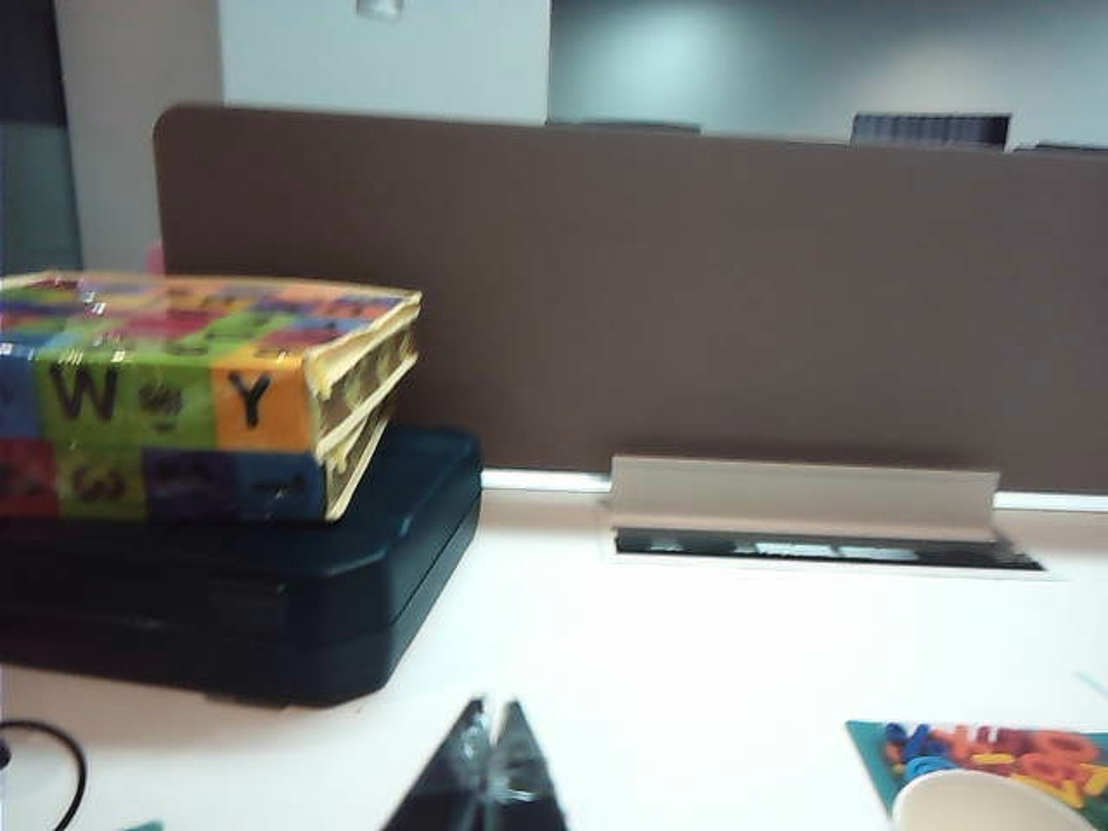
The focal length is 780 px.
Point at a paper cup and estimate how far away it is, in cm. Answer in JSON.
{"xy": [947, 800], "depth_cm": 30.8}
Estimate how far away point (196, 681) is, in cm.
46.3
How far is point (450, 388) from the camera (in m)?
0.75
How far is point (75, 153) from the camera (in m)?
2.49
